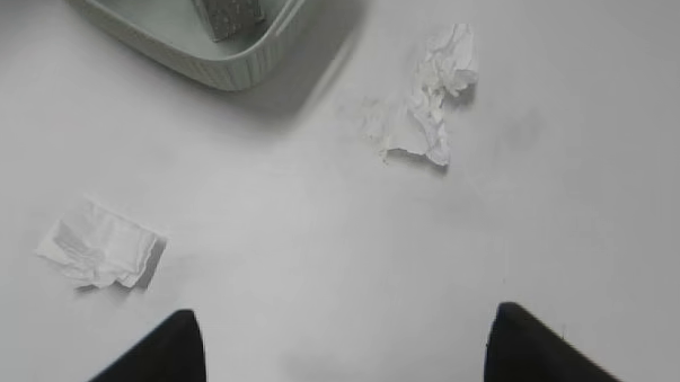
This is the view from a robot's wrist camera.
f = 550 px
Measured along the approach axis, the fingertips are short of the basket at <235, 58> by 21.5 centimeters.
Laterally, the basket at <235, 58> lies away from the gripper tips by 5.8 centimeters left.
